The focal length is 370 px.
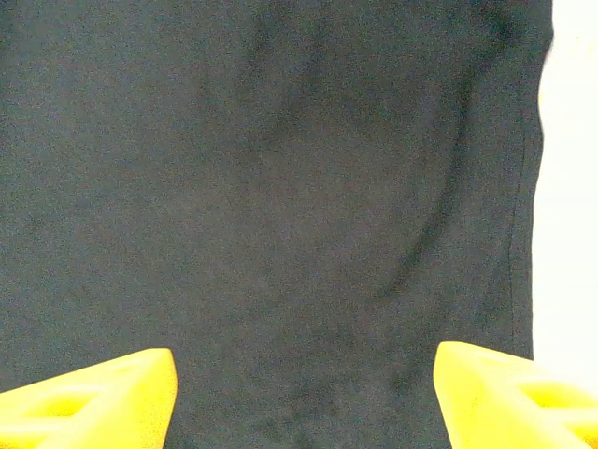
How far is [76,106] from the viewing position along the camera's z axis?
18.9 centimetres

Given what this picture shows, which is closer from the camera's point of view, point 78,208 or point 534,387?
point 534,387

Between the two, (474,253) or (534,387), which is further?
(474,253)

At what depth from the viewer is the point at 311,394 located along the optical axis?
0.196 metres

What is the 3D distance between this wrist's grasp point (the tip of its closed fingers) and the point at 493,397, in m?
0.044

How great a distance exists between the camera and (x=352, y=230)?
18.3 centimetres

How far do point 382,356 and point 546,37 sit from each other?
17.2 centimetres

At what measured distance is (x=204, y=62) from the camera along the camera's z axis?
0.593ft

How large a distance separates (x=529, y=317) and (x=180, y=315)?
0.594ft

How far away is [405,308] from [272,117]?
11.8 cm

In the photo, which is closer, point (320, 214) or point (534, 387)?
point (534, 387)

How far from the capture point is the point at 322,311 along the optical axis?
18.9 cm

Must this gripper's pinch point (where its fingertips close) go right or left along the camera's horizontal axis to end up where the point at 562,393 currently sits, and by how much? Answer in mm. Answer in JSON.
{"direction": "right", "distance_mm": 49}

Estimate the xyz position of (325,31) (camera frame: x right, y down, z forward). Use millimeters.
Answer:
(12, -93, 174)

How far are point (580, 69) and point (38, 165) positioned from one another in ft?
0.900

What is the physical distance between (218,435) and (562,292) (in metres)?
0.197

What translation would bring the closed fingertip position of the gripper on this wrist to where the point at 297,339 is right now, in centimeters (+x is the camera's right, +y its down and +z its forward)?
(-0.2, 2.5, 9.9)

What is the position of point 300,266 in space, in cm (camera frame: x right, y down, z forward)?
(0.0, 2.1, 18.7)

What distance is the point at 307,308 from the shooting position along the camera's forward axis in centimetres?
19.0

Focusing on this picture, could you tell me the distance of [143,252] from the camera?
0.195 m

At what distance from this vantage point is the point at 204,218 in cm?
19.0

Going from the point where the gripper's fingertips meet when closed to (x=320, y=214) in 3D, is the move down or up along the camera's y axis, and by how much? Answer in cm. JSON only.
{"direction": "up", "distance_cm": 4.1}

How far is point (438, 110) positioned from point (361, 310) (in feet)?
0.347

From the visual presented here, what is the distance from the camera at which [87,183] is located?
0.633 feet

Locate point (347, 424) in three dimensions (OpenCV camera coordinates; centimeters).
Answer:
(2.5, 10.8, 19.7)
